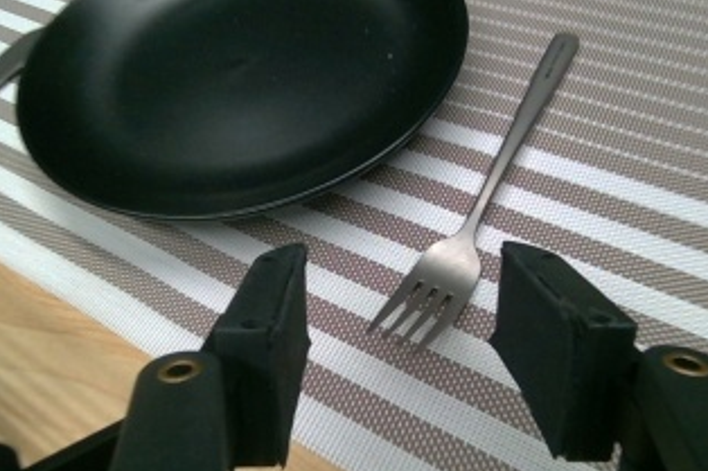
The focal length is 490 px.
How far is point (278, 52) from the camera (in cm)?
24.8
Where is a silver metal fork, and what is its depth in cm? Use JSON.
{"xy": [474, 219], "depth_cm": 19.3}
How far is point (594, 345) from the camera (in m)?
0.07
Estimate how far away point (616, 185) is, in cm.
19.7
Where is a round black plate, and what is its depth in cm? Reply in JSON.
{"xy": [226, 84], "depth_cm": 24.0}
